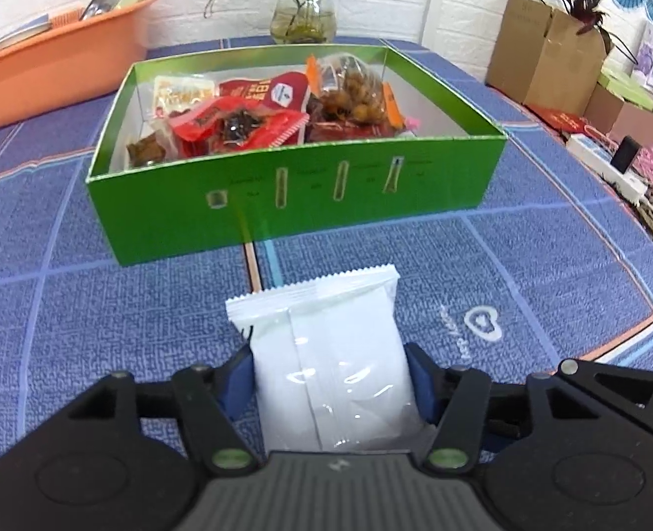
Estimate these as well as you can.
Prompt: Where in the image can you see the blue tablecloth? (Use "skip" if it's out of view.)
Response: (x=83, y=318)

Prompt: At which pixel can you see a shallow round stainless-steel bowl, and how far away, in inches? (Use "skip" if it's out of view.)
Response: skip

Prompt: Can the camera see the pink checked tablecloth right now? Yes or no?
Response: No.

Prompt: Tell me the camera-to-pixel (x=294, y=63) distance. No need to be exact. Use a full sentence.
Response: The distance between the lens and pixel (x=294, y=63) is 14 in.

